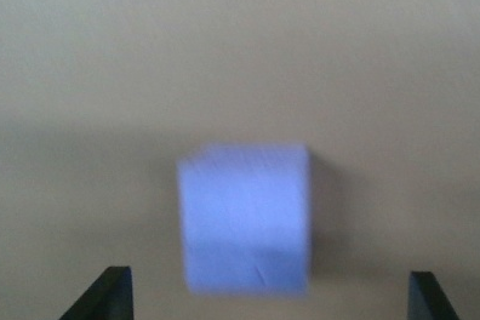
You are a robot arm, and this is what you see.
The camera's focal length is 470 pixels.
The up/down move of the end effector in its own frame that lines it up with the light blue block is 0.021 m up.
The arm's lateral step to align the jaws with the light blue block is 0.016 m left.
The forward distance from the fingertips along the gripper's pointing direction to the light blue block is 0.058 m.
